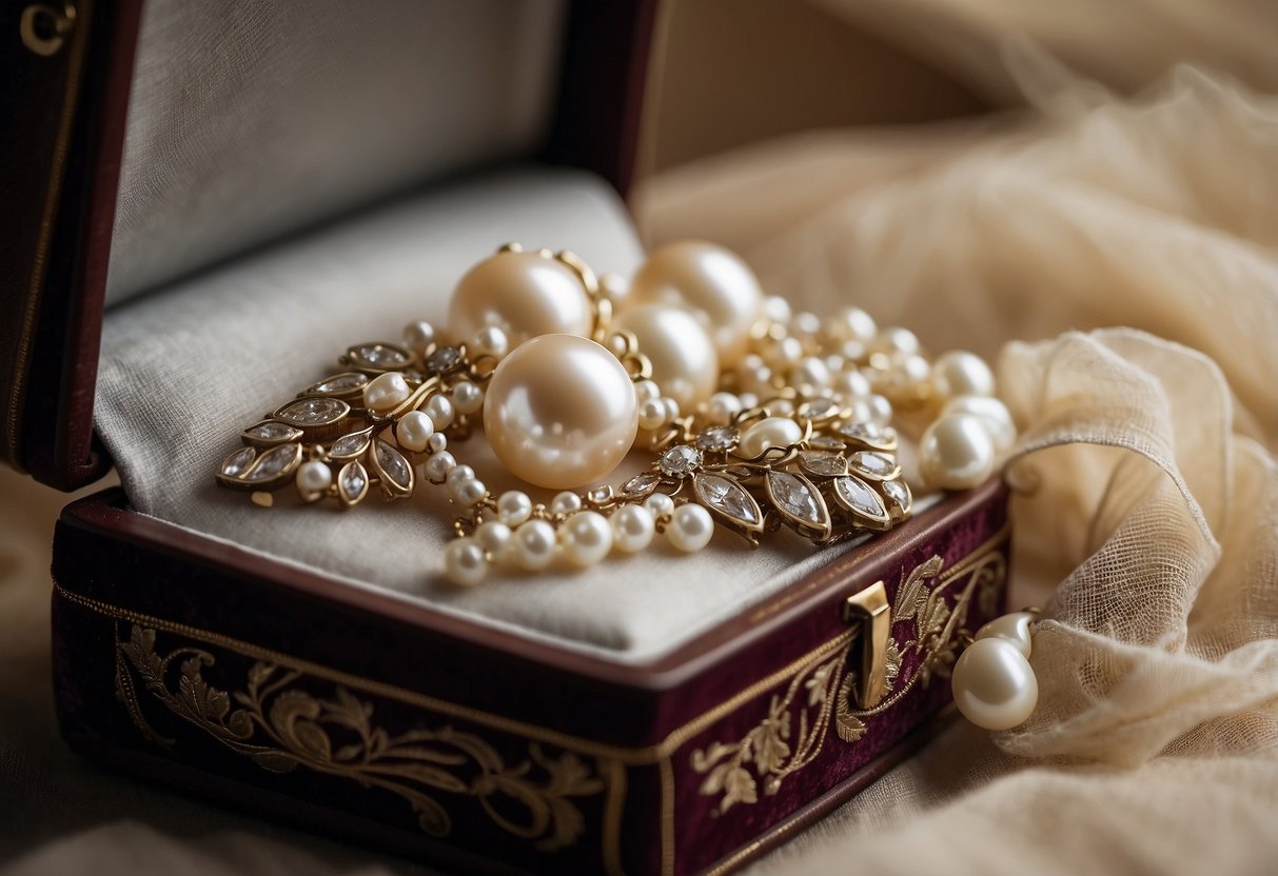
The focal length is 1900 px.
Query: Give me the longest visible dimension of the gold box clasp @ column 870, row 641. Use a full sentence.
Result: Physically, the gold box clasp @ column 870, row 641 is about 16 mm in length.
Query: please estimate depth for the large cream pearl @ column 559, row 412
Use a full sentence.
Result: The large cream pearl @ column 559, row 412 appears at a camera distance of 254 mm.
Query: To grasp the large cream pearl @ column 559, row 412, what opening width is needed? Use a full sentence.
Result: To fit around the large cream pearl @ column 559, row 412, the fingers should spread 21 mm.
